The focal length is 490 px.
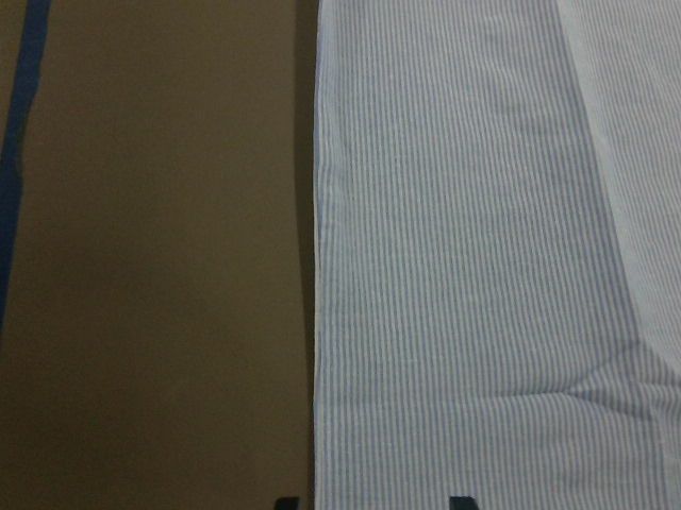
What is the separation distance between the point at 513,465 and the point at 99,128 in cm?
21.4

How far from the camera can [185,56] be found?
8.73 inches

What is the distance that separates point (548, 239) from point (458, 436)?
0.093m

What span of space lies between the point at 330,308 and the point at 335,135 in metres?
0.077

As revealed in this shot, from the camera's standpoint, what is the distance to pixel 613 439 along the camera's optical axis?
0.192m

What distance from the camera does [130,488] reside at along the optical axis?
169mm

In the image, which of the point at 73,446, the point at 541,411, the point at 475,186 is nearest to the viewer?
the point at 73,446

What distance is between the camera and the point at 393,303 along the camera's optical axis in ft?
0.658

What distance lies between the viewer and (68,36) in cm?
21.8

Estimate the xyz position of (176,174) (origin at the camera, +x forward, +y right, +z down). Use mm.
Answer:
(205, -68, -34)

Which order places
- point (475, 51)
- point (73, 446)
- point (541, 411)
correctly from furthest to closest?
point (475, 51)
point (541, 411)
point (73, 446)

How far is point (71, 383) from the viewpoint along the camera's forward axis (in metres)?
0.177

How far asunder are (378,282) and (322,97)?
88 mm

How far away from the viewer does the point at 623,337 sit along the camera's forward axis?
202 millimetres

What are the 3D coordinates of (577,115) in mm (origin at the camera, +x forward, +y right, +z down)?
(231, 110, -67)

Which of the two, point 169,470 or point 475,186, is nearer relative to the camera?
point 169,470

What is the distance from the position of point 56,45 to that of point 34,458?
17.0 cm

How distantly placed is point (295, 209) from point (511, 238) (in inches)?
3.69

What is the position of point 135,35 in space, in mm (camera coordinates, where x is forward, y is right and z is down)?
(222, -92, -100)

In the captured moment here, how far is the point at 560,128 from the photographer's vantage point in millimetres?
230

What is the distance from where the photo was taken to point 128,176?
0.202 metres

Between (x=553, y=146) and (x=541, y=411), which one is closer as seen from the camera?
(x=541, y=411)
